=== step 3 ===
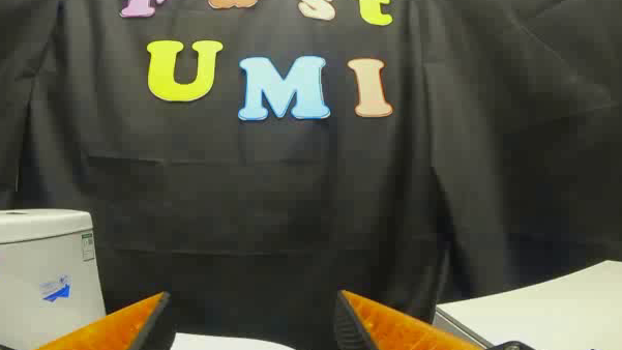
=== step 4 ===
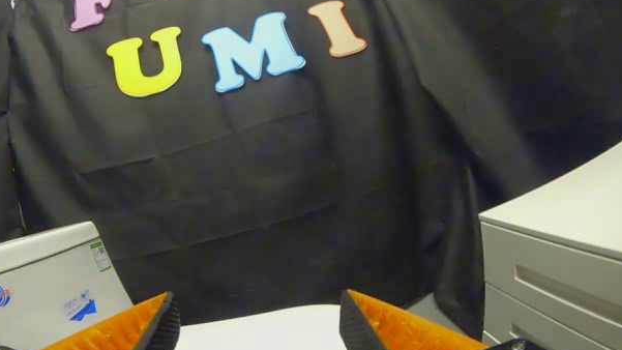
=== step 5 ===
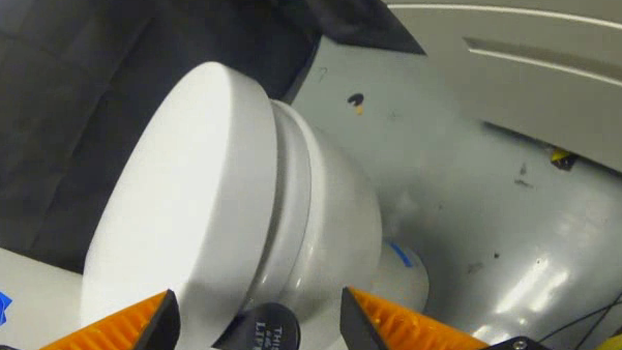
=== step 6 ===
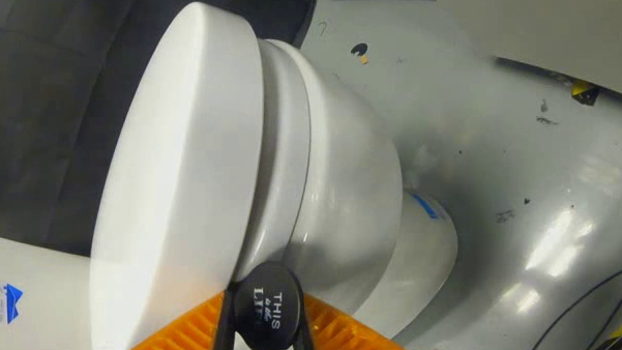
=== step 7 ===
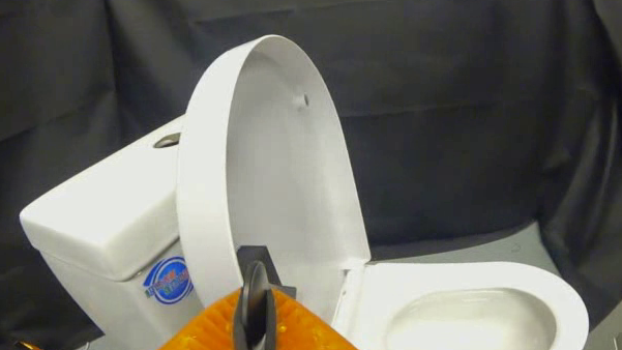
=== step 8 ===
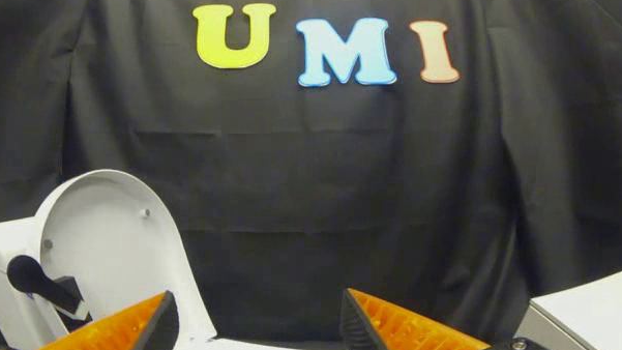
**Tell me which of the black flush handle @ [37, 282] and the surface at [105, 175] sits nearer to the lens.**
The black flush handle @ [37, 282]

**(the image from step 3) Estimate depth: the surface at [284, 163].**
1.27 metres

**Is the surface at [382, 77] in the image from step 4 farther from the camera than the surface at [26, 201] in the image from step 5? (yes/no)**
Yes

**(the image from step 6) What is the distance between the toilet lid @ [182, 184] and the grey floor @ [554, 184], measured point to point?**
0.40 metres

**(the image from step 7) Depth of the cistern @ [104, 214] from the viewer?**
0.20 metres

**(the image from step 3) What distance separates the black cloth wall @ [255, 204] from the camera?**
1.22 metres

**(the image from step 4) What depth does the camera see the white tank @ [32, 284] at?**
0.35 metres

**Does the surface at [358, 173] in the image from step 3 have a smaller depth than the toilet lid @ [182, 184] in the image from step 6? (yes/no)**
No

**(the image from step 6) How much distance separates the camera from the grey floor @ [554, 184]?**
0.33 metres

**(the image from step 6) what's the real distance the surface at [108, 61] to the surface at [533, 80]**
0.99 metres

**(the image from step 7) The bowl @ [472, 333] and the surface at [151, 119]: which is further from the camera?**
The surface at [151, 119]

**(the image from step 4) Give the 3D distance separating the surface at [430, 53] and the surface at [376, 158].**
0.48 metres

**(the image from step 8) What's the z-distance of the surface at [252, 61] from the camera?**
1.21 metres

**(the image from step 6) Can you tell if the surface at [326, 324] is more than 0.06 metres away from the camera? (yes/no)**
Yes

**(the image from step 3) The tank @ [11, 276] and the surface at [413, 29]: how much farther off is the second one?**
1.17 metres

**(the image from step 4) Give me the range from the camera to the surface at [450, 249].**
1.10 metres

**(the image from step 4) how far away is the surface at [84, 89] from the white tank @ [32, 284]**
1.11 metres

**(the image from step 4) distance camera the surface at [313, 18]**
1.30 metres

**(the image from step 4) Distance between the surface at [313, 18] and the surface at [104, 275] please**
1.32 metres

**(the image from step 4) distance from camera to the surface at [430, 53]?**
1.08 metres

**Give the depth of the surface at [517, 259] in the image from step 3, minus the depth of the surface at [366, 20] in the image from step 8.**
-0.45 metres

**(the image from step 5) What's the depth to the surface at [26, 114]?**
0.73 metres

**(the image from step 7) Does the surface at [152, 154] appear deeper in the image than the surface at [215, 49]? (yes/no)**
No

